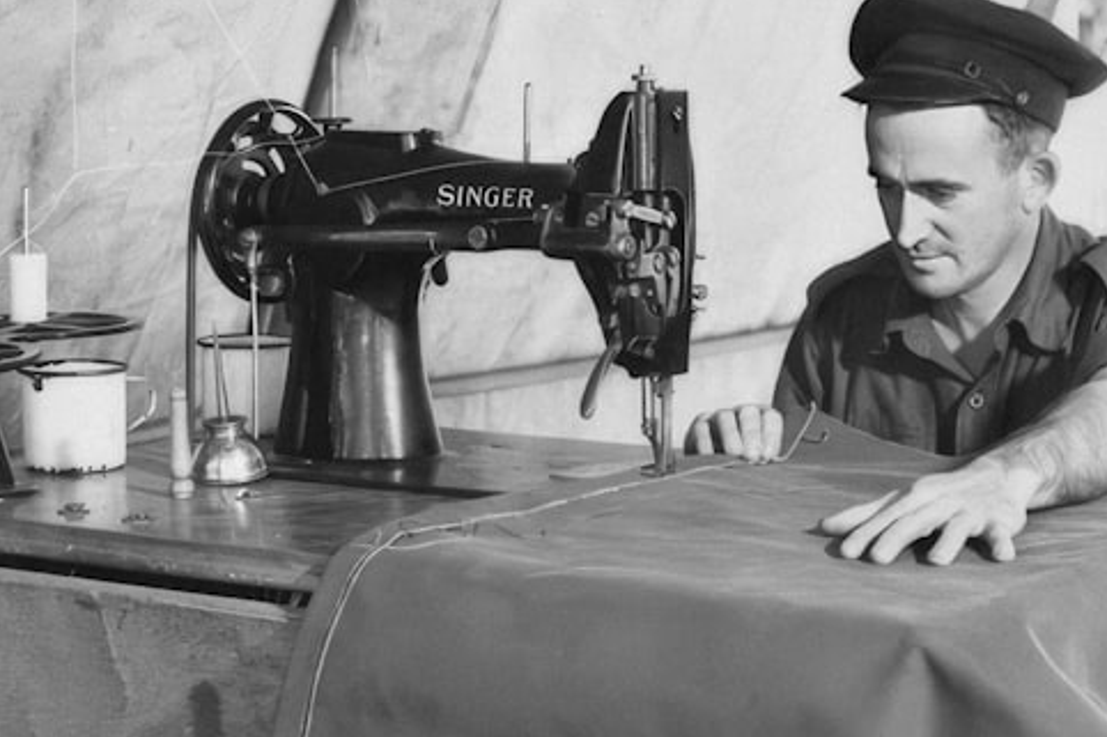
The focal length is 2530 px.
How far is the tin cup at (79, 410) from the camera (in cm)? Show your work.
Edge pixels: (20, 413), (155, 413)
Physical size ≈ 13.6 cm
Size in the image = 155 − 20 = 135 px
Depth = focal length × physical size / size in the image = 2530 × 13.6 / 135 = 254.9 cm
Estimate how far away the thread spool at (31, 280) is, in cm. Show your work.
Edge pixels: (28, 245), (29, 325)
Physical size ≈ 8.2 cm
Size in the image = √((29 − 28)² + (325 − 245)²) = 80 px
Depth = focal length × physical size / size in the image = 2530 × 8.2 / 80 = 259.3 cm
